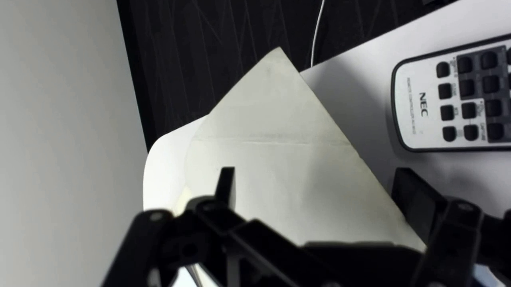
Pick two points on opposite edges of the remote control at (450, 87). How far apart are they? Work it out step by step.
True span: about 4.8 cm
Opposite edges: (450, 49), (452, 151)
Span in the image = sqrt((452 - 450)^2 + (151 - 49)^2) = 102 px
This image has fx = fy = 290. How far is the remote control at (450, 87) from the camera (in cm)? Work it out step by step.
Distance = focal length * true span / span in the image = 290 * 4.8 / 102 = 13.6 cm
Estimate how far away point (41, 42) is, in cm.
179.7
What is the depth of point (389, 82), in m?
0.167
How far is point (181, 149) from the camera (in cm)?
37.3
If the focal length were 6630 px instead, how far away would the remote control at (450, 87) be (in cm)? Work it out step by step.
Distance = focal length * true span / span in the image = 6630 * 4.8 / 102 = 312.0 cm
